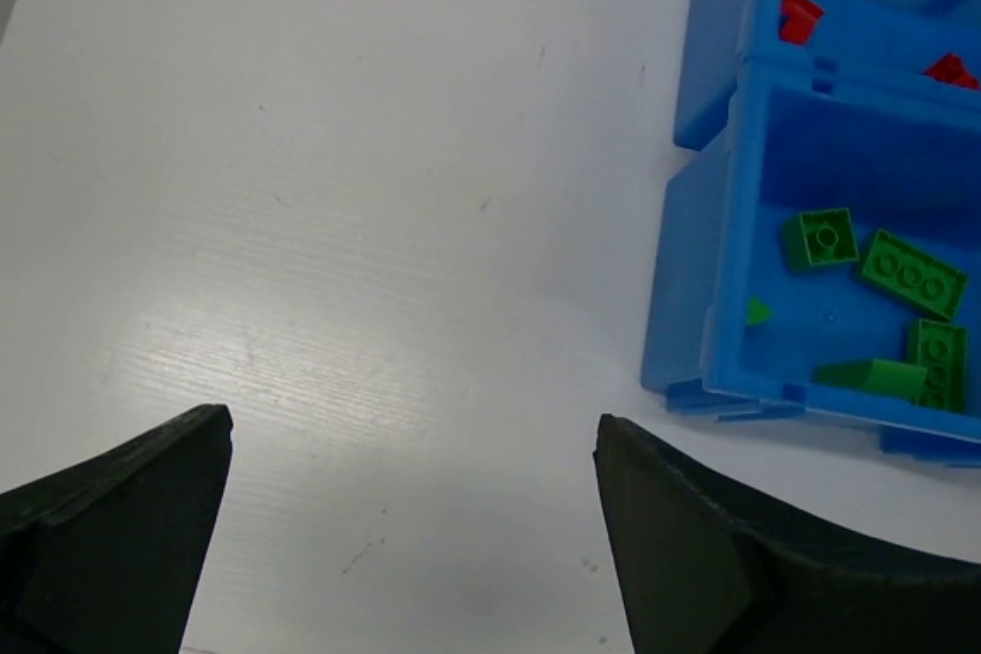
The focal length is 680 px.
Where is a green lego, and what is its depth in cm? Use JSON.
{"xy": [901, 268], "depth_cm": 40.1}
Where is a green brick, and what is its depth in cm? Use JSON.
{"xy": [885, 378], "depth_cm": 35.1}
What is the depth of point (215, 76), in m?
0.39
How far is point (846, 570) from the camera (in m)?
0.06
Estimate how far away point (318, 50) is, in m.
0.40
